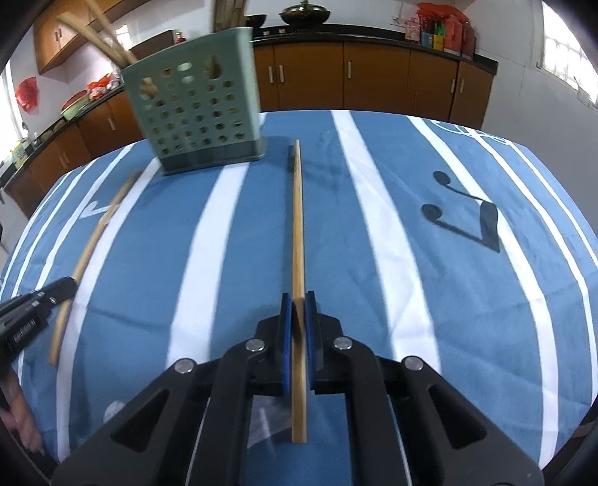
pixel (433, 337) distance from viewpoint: 111 mm
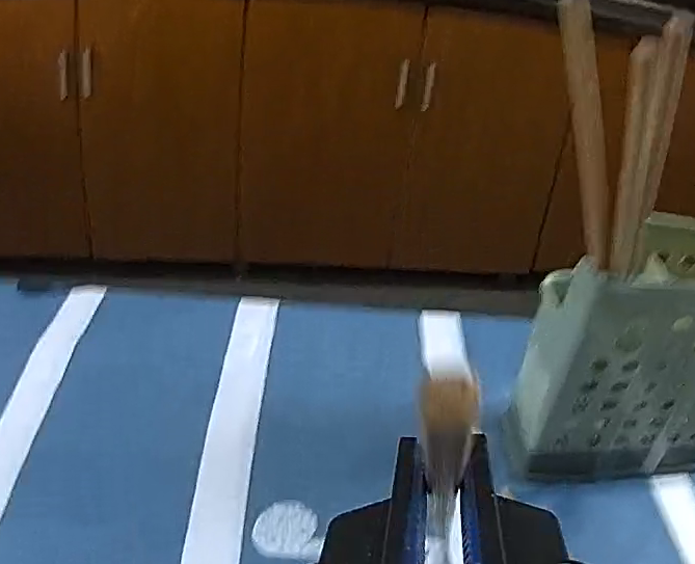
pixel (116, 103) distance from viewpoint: 1347 mm
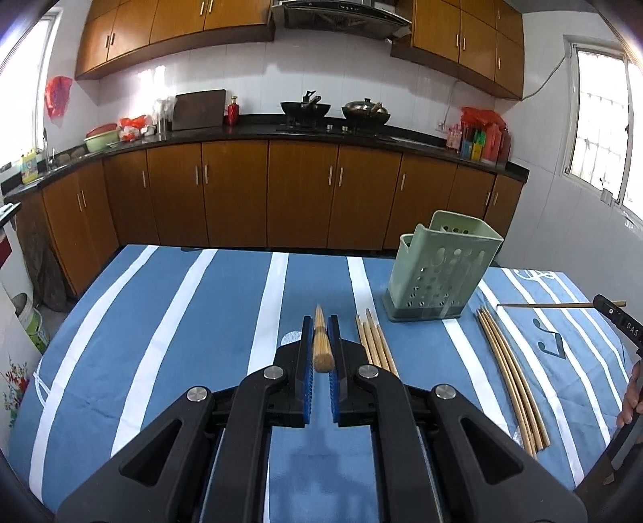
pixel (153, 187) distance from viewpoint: 1221 mm
